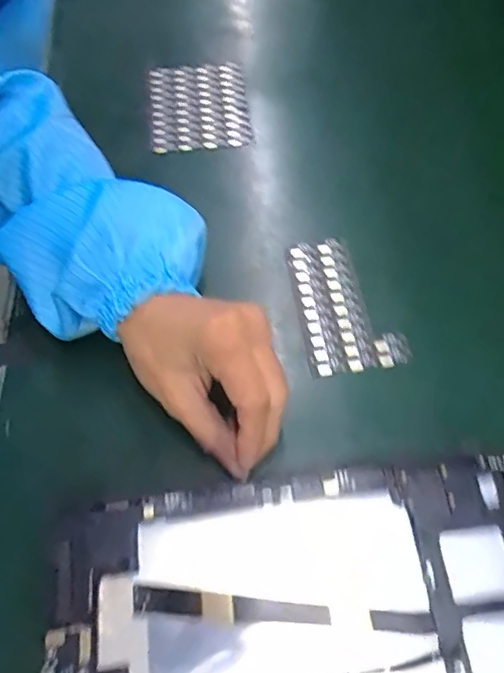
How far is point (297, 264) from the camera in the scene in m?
0.372

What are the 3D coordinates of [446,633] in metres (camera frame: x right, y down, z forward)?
(0.090, 0.137, 0.246)

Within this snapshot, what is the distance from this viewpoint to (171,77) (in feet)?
1.516

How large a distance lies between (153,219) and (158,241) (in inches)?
0.63

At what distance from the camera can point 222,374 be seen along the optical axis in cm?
26.8

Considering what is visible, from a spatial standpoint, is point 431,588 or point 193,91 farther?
point 193,91

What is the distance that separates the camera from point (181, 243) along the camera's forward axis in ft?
1.096

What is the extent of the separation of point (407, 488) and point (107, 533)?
0.512 feet

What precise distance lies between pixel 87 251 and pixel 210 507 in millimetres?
161

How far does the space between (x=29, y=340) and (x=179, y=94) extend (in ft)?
0.820

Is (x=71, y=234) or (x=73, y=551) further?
(x=71, y=234)

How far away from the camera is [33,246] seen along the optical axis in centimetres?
32.4

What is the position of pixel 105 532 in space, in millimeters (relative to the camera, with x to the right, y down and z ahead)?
(-74, 100, 272)

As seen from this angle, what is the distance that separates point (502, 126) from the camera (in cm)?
72.4

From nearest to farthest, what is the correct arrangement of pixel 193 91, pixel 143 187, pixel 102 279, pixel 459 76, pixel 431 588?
pixel 431 588 < pixel 102 279 < pixel 143 187 < pixel 193 91 < pixel 459 76

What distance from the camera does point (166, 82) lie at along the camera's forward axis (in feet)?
1.511

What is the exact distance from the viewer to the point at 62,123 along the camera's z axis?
356 mm

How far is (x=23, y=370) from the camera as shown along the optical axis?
345 millimetres

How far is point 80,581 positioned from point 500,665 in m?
0.199

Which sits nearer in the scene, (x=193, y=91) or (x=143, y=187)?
(x=143, y=187)

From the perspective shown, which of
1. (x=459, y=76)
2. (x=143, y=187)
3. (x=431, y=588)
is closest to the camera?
(x=431, y=588)

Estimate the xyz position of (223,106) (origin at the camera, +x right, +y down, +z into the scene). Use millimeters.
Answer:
(-24, -195, 452)

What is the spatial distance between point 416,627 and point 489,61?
0.683 meters
